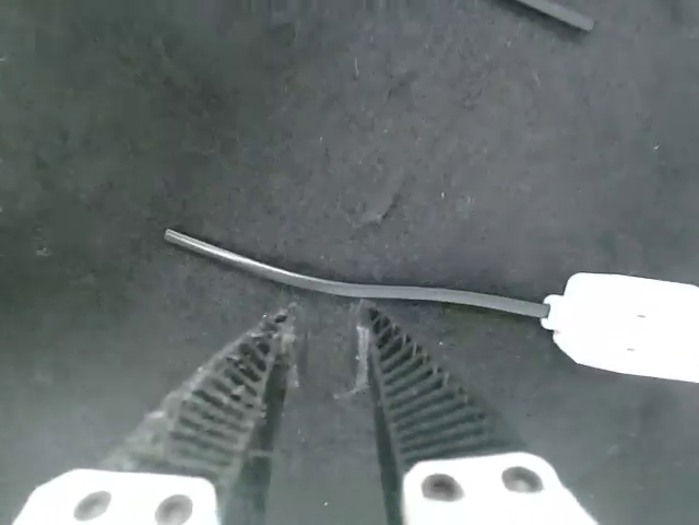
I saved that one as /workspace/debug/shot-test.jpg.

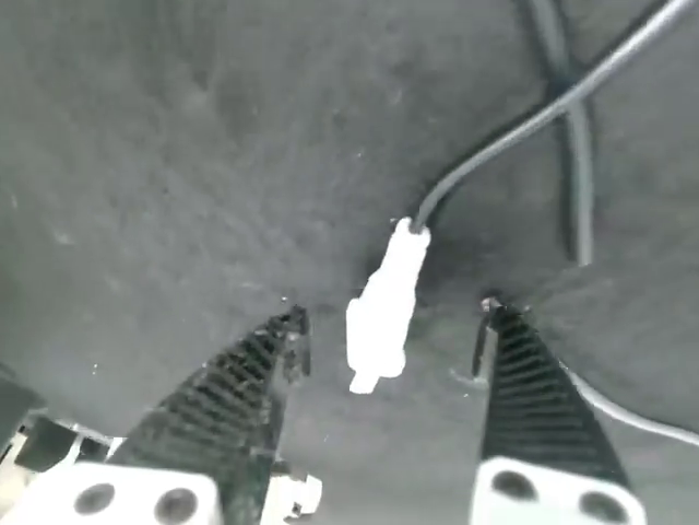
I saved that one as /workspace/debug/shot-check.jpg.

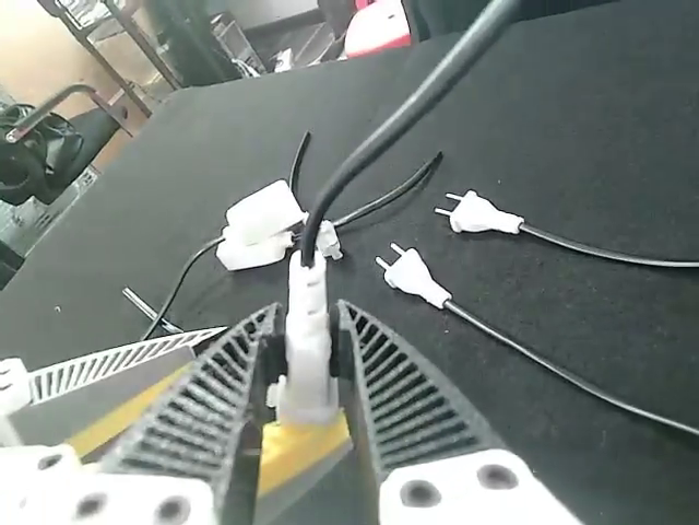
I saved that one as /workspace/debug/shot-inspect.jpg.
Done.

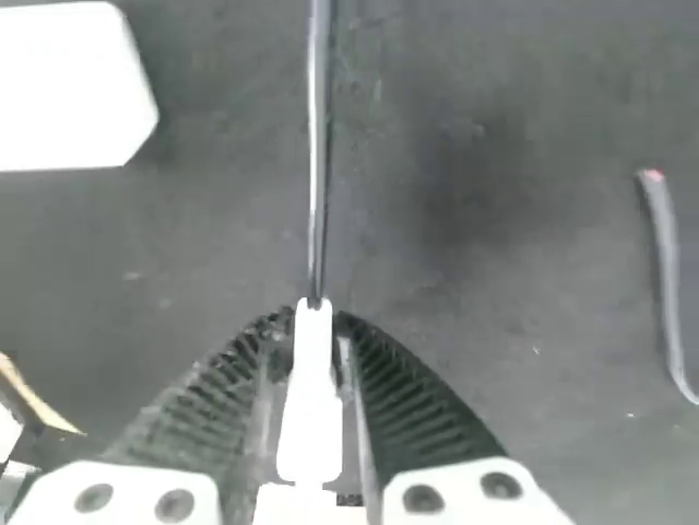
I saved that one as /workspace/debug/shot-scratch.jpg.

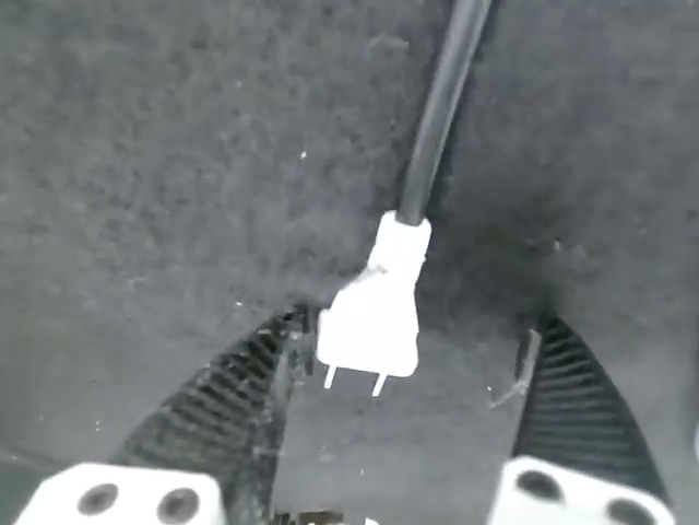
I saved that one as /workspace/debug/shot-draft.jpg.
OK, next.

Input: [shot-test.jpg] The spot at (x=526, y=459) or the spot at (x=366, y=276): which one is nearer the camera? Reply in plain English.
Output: Between the spot at (x=526, y=459) and the spot at (x=366, y=276), the one more in the foreground is the spot at (x=526, y=459).
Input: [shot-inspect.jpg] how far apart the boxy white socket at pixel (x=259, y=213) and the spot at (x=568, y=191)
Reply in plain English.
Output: The spot at (x=568, y=191) lies at a distance from the boxy white socket at pixel (x=259, y=213) of about 20.3 centimetres.
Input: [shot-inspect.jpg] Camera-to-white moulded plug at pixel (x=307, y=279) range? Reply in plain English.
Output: The distance from the camera to the white moulded plug at pixel (x=307, y=279) comes out to 12.6 centimetres.
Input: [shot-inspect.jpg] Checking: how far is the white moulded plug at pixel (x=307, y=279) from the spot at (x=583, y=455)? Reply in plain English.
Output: The distance of the white moulded plug at pixel (x=307, y=279) from the spot at (x=583, y=455) is about 14.6 centimetres.
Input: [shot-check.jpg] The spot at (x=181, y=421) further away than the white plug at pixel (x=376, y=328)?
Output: no
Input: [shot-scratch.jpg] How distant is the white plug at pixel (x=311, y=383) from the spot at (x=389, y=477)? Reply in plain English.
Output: Between the spot at (x=389, y=477) and the white plug at pixel (x=311, y=383), the distance is 4.4 centimetres.
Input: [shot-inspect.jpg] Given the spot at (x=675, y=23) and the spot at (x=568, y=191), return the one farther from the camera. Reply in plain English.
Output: Out of the spot at (x=675, y=23) and the spot at (x=568, y=191), the one further from the camera is the spot at (x=675, y=23).
